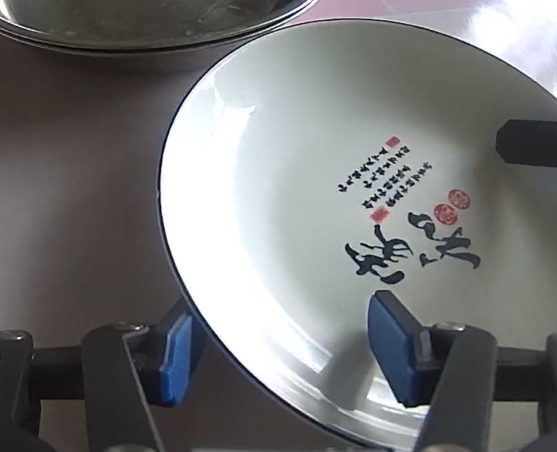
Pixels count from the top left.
**Which would the camera see as farther away: point (103, 253) or point (304, 365)?**
point (103, 253)

**From this vantage point, how far off is point (257, 154)? Report lengths in inches.**
7.5

**Point (66, 232) — depth? Report lengths in inches.**
7.4

